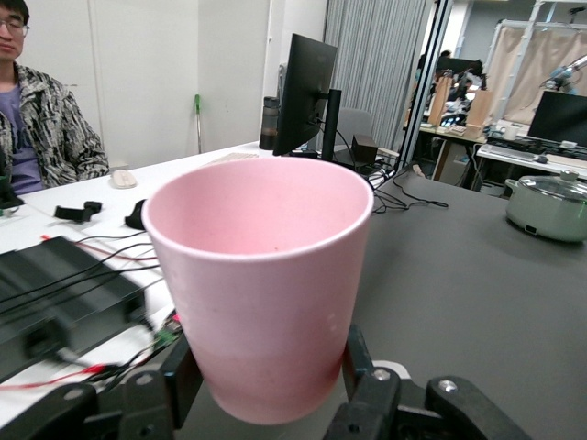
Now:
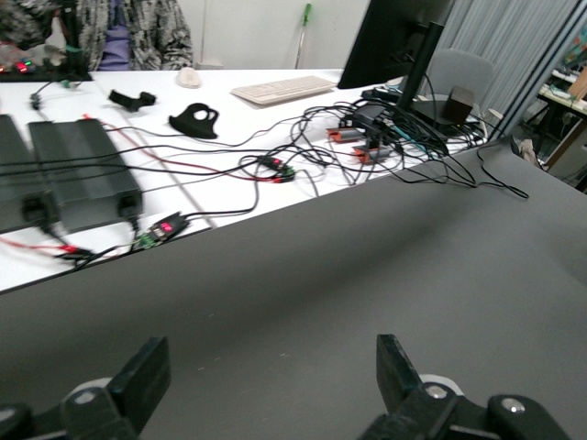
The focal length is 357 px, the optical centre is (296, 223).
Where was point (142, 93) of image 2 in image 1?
[86, 203]
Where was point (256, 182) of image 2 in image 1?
hidden
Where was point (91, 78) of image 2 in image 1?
[22, 202]
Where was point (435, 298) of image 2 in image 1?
[430, 303]
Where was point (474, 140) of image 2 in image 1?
[387, 173]
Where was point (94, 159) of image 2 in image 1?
[81, 273]
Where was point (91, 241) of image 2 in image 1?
[110, 355]
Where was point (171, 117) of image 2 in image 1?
[126, 218]
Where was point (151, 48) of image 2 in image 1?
[63, 162]
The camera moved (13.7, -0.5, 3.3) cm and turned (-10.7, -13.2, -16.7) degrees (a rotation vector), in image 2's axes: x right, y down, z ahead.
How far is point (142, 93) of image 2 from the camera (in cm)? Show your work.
Match in image 1: (86, 203)
Lens distortion: small
With the camera's turn undone = (86, 203) rotated by (10.7, 13.2, 16.7) degrees = (201, 95)
Parallax in x = 201 − 142 = 59 px
Pixels from centre = 201 − 296 = -95 px
Depth = (focal length × move right − pixels from centre × move ahead) ÷ parallax = (357 × 13.7 − (-95) × 3.3) ÷ 59 = (4890.9 − (-313.5)) ÷ 59 = 5204.4 ÷ 59 = 88.2 cm
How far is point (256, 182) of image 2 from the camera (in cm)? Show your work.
Match in image 1: hidden, so can't triangulate
Estimated depth ≈ 75.2 cm
